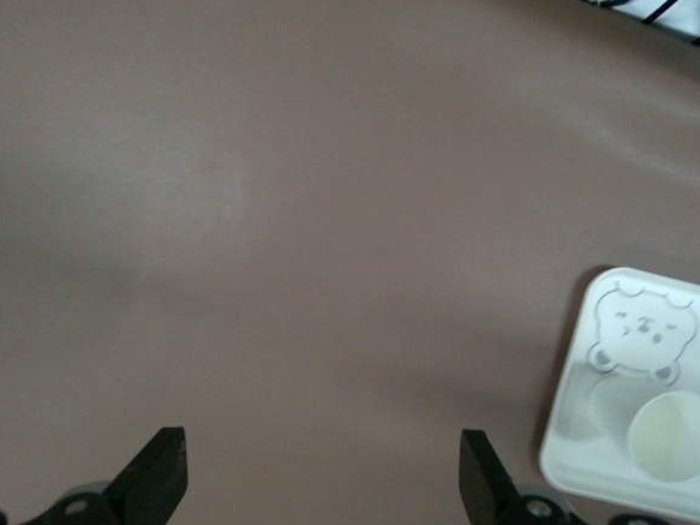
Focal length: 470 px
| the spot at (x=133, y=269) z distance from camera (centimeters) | 43.5 |
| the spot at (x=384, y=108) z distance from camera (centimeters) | 43.4 |
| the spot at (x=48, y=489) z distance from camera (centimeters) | 44.0 |
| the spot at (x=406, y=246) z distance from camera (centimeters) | 43.8 |
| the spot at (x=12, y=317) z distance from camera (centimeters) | 43.5 |
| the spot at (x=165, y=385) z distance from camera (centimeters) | 43.8 |
